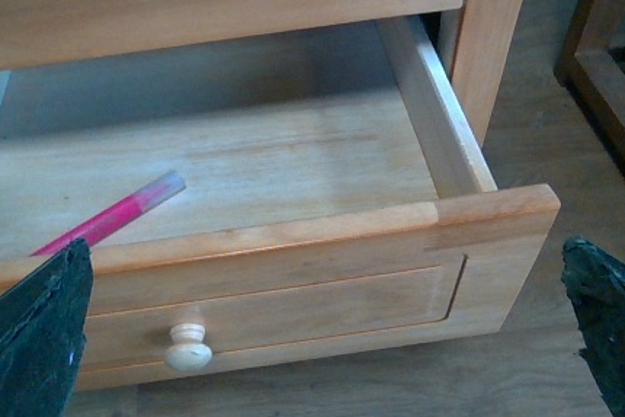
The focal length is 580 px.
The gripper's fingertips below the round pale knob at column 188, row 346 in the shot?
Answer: no
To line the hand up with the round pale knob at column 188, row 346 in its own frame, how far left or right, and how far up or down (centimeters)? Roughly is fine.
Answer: 5 cm left / 17 cm down
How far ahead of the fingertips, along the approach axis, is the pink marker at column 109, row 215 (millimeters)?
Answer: 234 mm
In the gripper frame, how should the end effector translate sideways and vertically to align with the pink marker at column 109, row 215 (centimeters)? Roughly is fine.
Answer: 12 cm left / 18 cm down
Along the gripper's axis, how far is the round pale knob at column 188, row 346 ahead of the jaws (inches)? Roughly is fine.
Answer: 5 in
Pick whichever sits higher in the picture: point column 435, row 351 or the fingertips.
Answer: the fingertips
